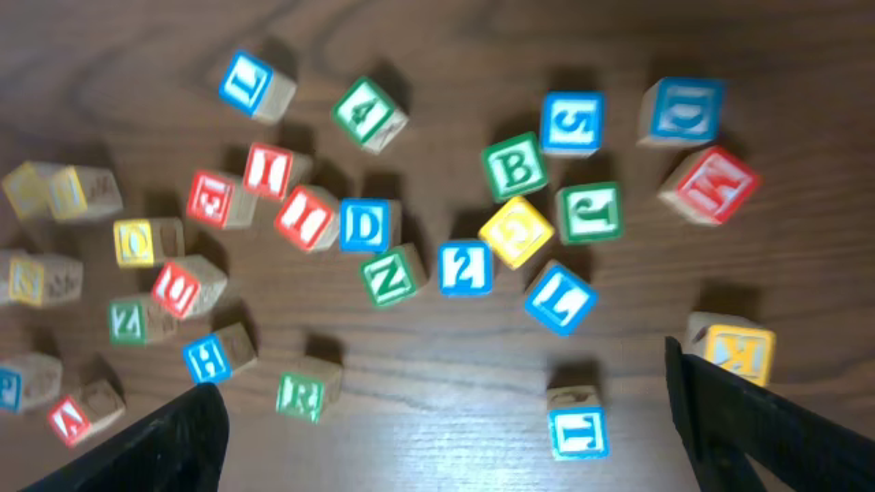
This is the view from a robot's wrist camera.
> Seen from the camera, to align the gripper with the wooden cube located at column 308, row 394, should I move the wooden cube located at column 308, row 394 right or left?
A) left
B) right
B)
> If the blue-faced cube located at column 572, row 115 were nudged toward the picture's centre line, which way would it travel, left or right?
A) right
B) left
B)
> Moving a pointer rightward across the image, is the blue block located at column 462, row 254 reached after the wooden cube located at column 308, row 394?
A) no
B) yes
B)
